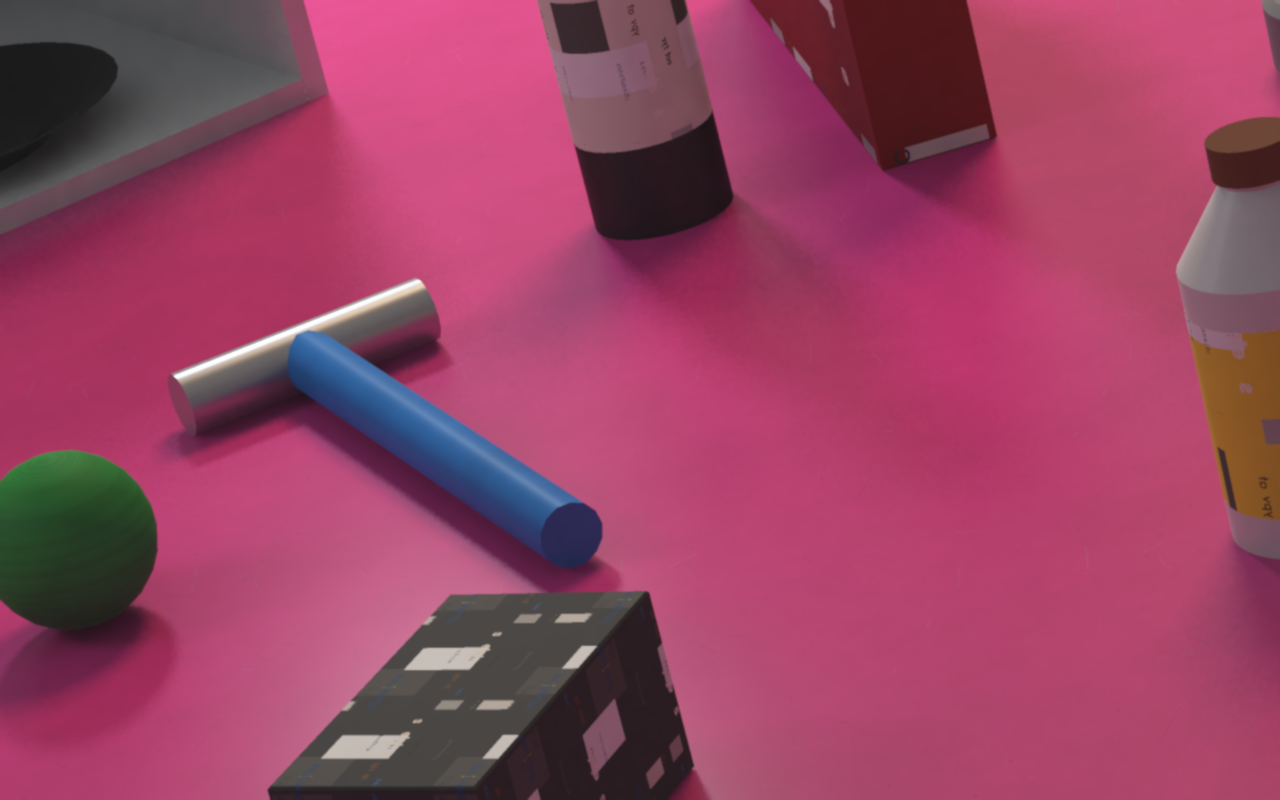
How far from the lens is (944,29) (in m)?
2.216

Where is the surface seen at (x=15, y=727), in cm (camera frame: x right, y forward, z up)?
(-22.5, 191.7, -11.8)

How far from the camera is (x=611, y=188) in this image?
2.220m

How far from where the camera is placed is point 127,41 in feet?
8.584

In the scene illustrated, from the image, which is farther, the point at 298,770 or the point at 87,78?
the point at 87,78

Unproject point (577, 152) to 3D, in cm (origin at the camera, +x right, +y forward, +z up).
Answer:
(-2.6, 223.1, 10.4)

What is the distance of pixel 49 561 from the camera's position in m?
1.946

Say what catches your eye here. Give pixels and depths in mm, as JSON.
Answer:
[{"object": "box", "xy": [509, 708], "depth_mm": 1674}, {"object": "ball", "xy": [73, 540], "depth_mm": 1945}]

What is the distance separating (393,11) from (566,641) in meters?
0.932

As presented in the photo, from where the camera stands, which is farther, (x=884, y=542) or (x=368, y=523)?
(x=368, y=523)

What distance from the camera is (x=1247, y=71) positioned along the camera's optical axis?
2.239 m

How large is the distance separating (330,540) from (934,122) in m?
0.368

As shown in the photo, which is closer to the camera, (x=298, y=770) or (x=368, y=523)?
(x=298, y=770)

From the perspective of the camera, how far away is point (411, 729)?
5.500 ft

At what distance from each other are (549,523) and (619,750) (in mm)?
221

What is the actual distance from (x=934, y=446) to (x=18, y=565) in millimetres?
338

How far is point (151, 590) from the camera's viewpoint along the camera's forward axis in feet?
6.572

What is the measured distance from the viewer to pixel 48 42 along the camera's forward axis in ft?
8.457
